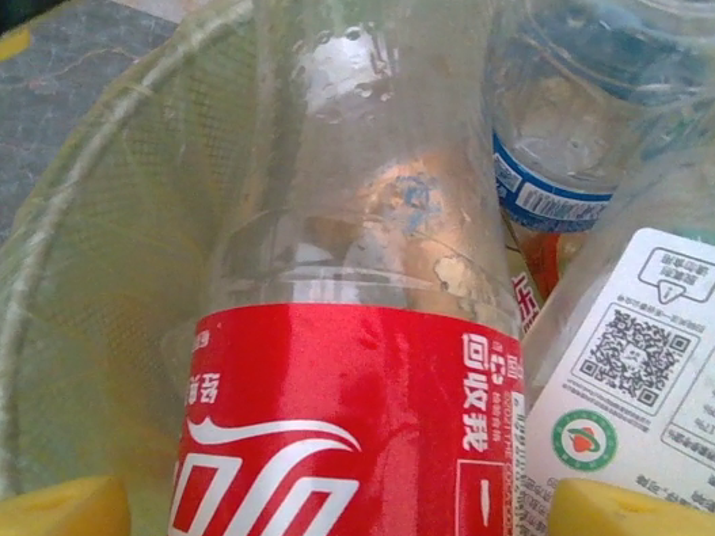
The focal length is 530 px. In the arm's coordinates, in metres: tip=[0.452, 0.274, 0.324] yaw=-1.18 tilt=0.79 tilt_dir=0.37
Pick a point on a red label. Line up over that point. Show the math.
Red label: at (348, 456)
Spot straight below the gripper: (341, 501)
Gap right in the image: about 0.000 m
Gap up in the image: about 0.006 m
Image right, in the arm's axes = (cos(yaw), sin(yaw)) = (cos(-1.18), sin(-1.18)) = (0.381, -0.925)
Image up, in the arm's axes = (-sin(yaw), cos(yaw)) = (0.925, 0.381)
Move = gap right * image right + gap up * image up = 0.000 * (0.381, -0.925) + 0.006 * (0.925, 0.381) = (0.006, 0.002) m
Target = tip + move = (0.452, 0.274) + (0.006, 0.002) = (0.458, 0.276) m
Distance to move = sqrt(0.006^2 + 0.002^2) = 0.006 m
Lined up to begin with (within 0.02 m)? 0.006 < 0.02, so yes
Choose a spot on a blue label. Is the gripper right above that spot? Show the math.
Blue label: at (554, 202)
Spot straight below the gripper: (341, 501)
Gap right in the image: about 0.066 m
Gap up in the image: about 0.083 m
Image right, in the arm's axes = (cos(yaw), sin(yaw)) = (cos(-1.18), sin(-1.18)) = (0.381, -0.925)
Image up, in the arm's axes = (-sin(yaw), cos(yaw)) = (0.925, 0.381)
Move = gap right * image right + gap up * image up = 0.066 * (0.381, -0.925) + 0.083 * (0.925, 0.381) = (0.102, -0.029) m
Target = tip + move = (0.452, 0.274) + (0.102, -0.029) = (0.554, 0.245) m
Distance to move = sqrt(0.102^2 + (-0.029)^2) = 0.106 m
Lined up (within 0.02 m)? 0.106 >= 0.02, so no
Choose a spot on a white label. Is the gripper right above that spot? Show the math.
White label: at (673, 375)
Spot straight below the gripper: (341, 501)
Gap right in the image: about 0.064 m
Gap up in the image: about 0.022 m
Image right, in the arm's axes = (cos(yaw), sin(yaw)) = (cos(-1.18), sin(-1.18)) = (0.381, -0.925)
Image up, in the arm's axes = (-sin(yaw), cos(yaw)) = (0.925, 0.381)
Move = gap right * image right + gap up * image up = 0.064 * (0.381, -0.925) + 0.022 * (0.925, 0.381) = (0.045, -0.051) m
Target = tip + move = (0.452, 0.274) + (0.045, -0.051) = (0.497, 0.223) m
Distance to move = sqrt(0.045^2 + (-0.051)^2) = 0.068 m
Lined up (within 0.02 m)? 0.068 >= 0.02, so no
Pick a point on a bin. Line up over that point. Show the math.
Bin: at (78, 293)
Spot straight below the gripper: (341, 501)
Gap right in the image: about -0.066 m
Gap up in the image: about 0.049 m
Image right, in the arm's axes = (cos(yaw), sin(yaw)) = (cos(-1.18), sin(-1.18)) = (0.381, -0.925)
Image up, in the arm's axes = (-sin(yaw), cos(yaw)) = (0.925, 0.381)
Move = gap right * image right + gap up * image up = -0.066 * (0.381, -0.925) + 0.049 * (0.925, 0.381) = (0.020, 0.080) m
Target = tip + move = (0.452, 0.274) + (0.020, 0.080) = (0.472, 0.354) m
Distance to move = sqrt(0.020^2 + 0.080^2) = 0.082 m
Lined up to begin with (within 0.02 m)? 0.082 >= 0.02, so no
